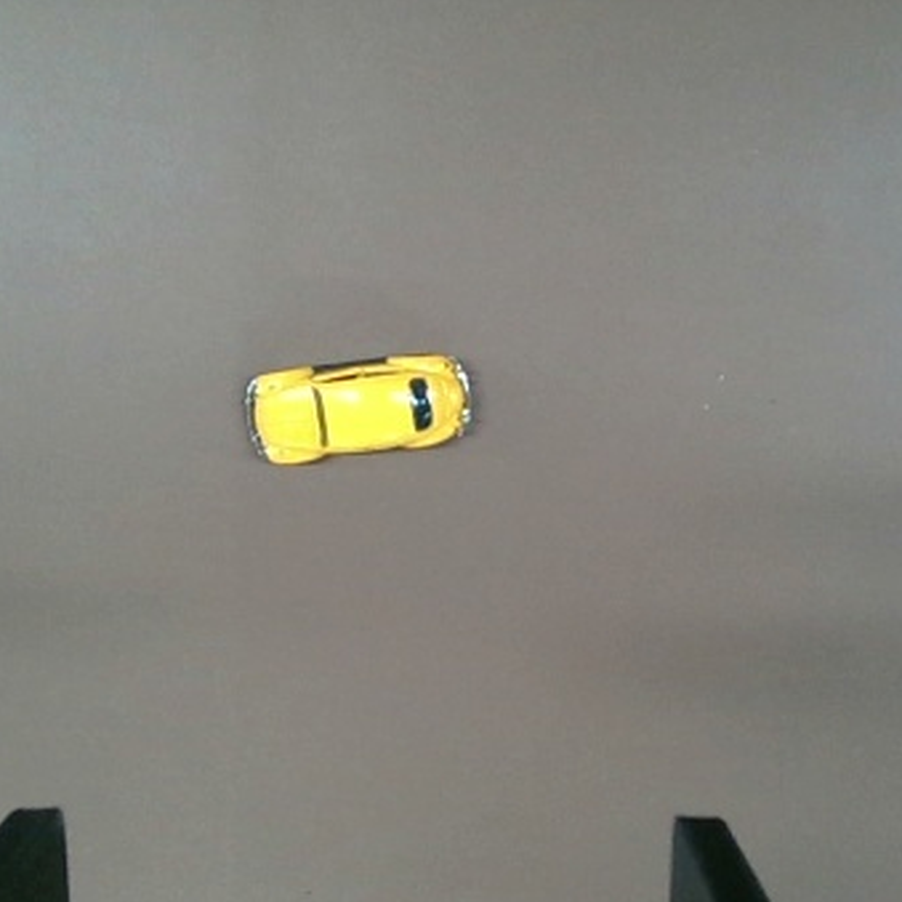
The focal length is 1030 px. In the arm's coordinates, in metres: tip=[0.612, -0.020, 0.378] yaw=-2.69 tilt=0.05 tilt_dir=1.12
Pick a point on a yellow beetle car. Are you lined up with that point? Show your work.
Yellow beetle car: pixel (405, 400)
Going straight down, the gripper lands at: (448, 469)
Gap right in the picture: about -0.019 m
Gap up in the picture: about 0.039 m
Picture right, in the arm's axes = (cos(yaw), sin(yaw)) = (cos(-2.69), sin(-2.69)) = (-0.900, -0.436)
Picture up, in the arm's axes = (-sin(yaw), cos(yaw)) = (0.436, -0.900)
Move = gap right * picture right + gap up * picture up = -0.019 * (-0.900, -0.436) + 0.039 * (0.436, -0.900) = (0.034, -0.027) m
Target = tip + move = (0.612, -0.020) + (0.034, -0.027) = (0.646, -0.047) m
Length of the move = sqrt(0.034^2 + (-0.027)^2) = 0.043 m
Lined up (within 0.02 m)? 0.043 >= 0.02, so no
